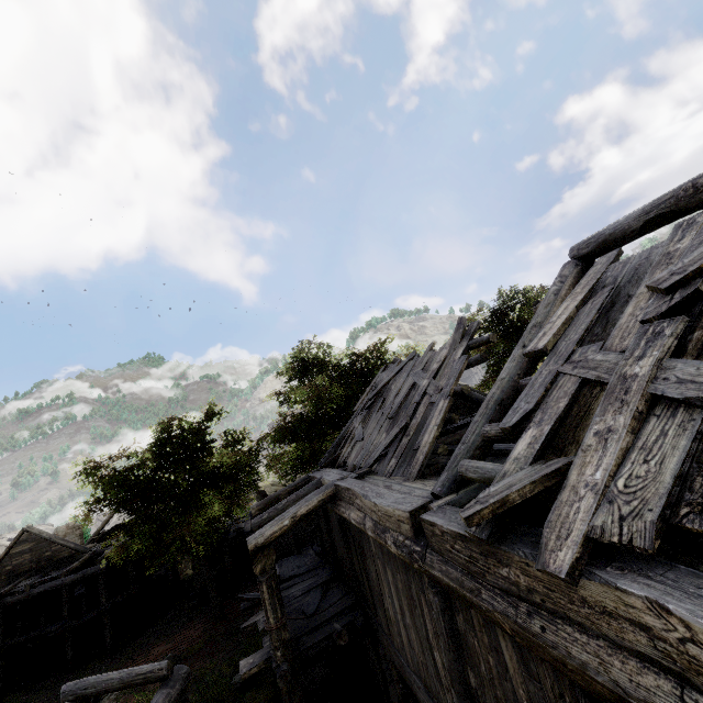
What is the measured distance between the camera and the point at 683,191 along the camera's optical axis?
4.88 m

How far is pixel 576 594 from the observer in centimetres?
236

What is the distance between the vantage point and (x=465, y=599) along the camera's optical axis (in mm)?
3689

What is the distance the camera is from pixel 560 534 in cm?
256

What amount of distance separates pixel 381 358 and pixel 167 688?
15.9 meters

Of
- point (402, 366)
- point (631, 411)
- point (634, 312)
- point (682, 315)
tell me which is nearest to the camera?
point (631, 411)

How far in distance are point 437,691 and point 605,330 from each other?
560 cm

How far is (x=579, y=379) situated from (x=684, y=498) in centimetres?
175

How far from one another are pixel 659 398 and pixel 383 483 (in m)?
5.65

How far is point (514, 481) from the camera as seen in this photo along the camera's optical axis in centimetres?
314

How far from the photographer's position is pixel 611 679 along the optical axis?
213 cm

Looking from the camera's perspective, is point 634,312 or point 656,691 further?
point 634,312

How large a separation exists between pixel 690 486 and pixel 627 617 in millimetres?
868

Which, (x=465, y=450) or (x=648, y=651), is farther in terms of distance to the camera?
(x=465, y=450)

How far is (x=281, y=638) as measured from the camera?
7855mm

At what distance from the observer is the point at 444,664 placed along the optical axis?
466 centimetres

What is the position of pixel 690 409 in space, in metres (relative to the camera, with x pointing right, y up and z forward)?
(2.42, -0.41, 2.51)

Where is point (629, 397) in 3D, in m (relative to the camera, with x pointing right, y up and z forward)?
(2.31, -0.38, 2.92)

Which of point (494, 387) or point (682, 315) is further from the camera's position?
point (494, 387)

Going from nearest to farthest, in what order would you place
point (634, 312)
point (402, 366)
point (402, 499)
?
1. point (634, 312)
2. point (402, 499)
3. point (402, 366)

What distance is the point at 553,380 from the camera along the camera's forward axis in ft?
13.5

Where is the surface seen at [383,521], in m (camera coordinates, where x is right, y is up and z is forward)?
(0.54, -2.85, 5.91)

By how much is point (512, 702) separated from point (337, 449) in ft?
34.5
